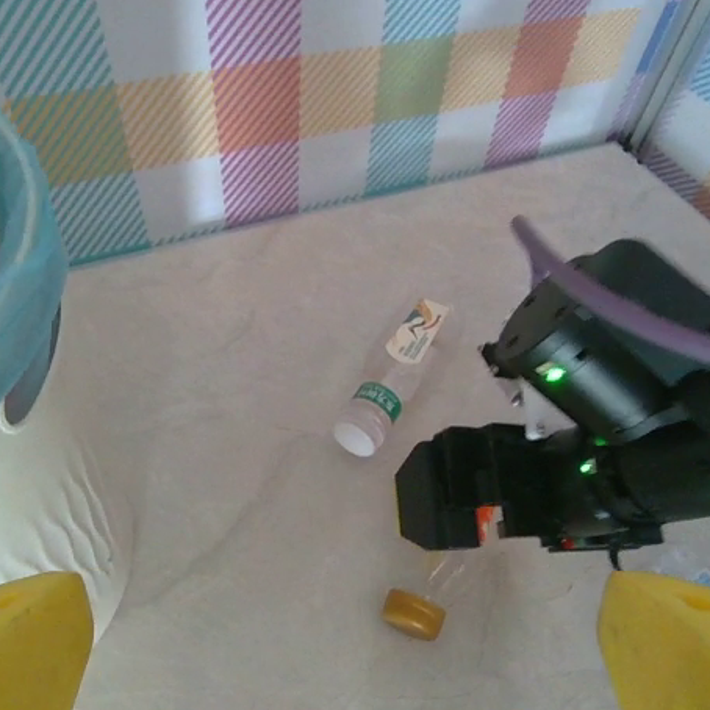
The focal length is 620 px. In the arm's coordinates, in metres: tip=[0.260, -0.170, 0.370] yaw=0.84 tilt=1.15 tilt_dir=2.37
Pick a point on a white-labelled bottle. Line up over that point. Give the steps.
White-labelled bottle: at (413, 346)
Where the gripper would land: below the picture
Gap right in the picture ≈ 0.086 m
Gap up in the picture ≈ 0.315 m
Picture right, in the arm's axes = (cos(yaw), sin(yaw)) = (cos(0.84), sin(0.84)) = (0.667, 0.745)
Picture up, in the arm's axes = (-sin(yaw), cos(yaw)) = (-0.745, 0.667)
Move = gap right × picture right + gap up × picture up = 0.086 × (0.667, 0.745) + 0.315 × (-0.745, 0.667) = (-0.177, 0.274) m
Goal = tip + move = (0.260, -0.170) + (-0.177, 0.274) = (0.083, 0.104) m
Distance to move = √((-0.177)² + 0.274²) = 0.326 m
Already lined up (within 0.02 m)? 0.326 ≥ 0.02, so no
